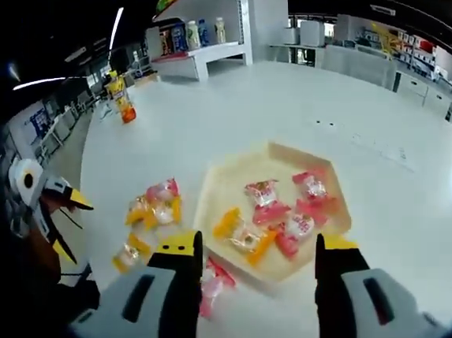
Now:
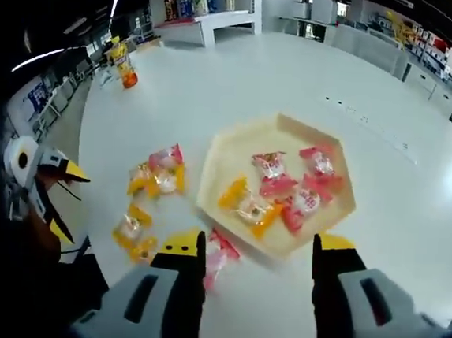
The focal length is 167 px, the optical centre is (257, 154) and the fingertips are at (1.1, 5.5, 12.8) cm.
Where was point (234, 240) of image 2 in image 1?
[229, 268]
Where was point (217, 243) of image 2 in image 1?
[212, 270]
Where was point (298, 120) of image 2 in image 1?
[289, 146]
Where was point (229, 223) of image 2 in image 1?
[223, 251]
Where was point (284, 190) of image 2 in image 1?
[277, 216]
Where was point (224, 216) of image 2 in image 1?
[219, 245]
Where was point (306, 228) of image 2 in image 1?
[301, 253]
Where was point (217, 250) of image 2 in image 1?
[213, 277]
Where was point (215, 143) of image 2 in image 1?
[208, 175]
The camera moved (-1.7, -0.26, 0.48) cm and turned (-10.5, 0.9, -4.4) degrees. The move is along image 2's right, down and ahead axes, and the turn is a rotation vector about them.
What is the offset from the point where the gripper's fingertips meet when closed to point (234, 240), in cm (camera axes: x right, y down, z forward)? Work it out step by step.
Match in image 1: (229, 268)
Lens distortion: too large to triangulate
Depth by eye ≈ 18.4 cm
Right of the camera ≈ -2.8 cm
Down from the camera ≈ 10.6 cm
Offset = (right, down, depth) - fingertips = (-2.8, 10.6, 18.4) - (1.1, 5.5, 12.8) = (-3.9, 5.1, 5.6) cm
Between the fingers? no
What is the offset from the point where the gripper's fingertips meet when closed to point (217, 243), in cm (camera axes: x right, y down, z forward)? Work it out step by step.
Match in image 1: (212, 270)
Lens distortion: too large to triangulate
Depth by eye ≈ 16.7 cm
Right of the camera ≈ -4.6 cm
Down from the camera ≈ 10.1 cm
Offset = (right, down, depth) - fingertips = (-4.6, 10.1, 16.7) - (1.1, 5.5, 12.8) = (-5.7, 4.6, 3.9) cm
Between the fingers? no
